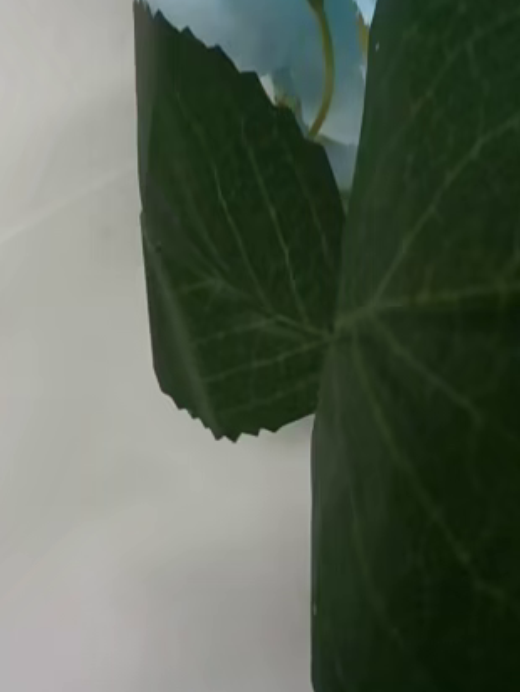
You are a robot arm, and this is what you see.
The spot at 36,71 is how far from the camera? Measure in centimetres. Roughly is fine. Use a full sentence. The distance between the lens and the spot at 36,71 is 18 centimetres.
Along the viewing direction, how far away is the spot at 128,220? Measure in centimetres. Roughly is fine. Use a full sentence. The camera depth at the spot at 128,220 is 18 centimetres.
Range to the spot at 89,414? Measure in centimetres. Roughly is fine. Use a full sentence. In this image, the depth of the spot at 89,414 is roughly 19 centimetres.
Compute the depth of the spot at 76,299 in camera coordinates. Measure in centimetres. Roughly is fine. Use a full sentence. Seen from the camera, the spot at 76,299 lies at a depth of 19 centimetres.
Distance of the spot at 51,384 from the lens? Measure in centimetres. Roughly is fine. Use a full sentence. Measured from the camera, the spot at 51,384 is 19 centimetres away.
